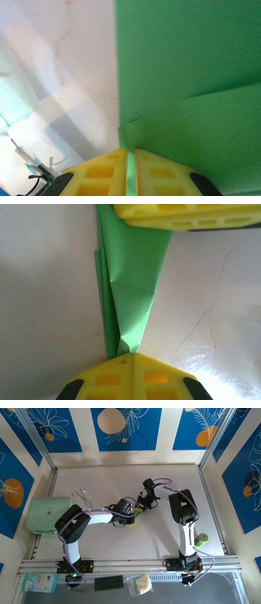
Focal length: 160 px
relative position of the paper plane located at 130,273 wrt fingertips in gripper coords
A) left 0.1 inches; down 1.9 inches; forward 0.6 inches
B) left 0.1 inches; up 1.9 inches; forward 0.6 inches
B) left 0.1 inches; up 1.9 inches; forward 0.6 inches
